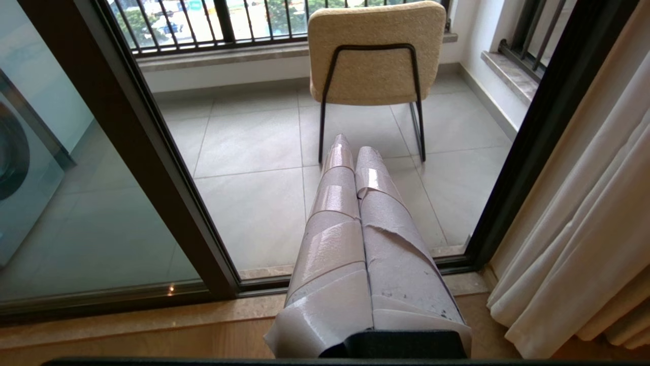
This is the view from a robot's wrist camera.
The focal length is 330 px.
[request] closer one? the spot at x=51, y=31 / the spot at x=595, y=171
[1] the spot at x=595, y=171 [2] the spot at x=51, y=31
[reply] 2
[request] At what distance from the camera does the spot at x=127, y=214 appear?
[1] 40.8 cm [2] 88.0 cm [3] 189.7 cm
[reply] 2
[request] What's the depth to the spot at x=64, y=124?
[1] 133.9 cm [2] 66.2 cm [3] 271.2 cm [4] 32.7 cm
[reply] 2
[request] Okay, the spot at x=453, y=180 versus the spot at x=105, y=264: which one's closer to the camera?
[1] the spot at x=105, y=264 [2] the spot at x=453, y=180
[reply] 1
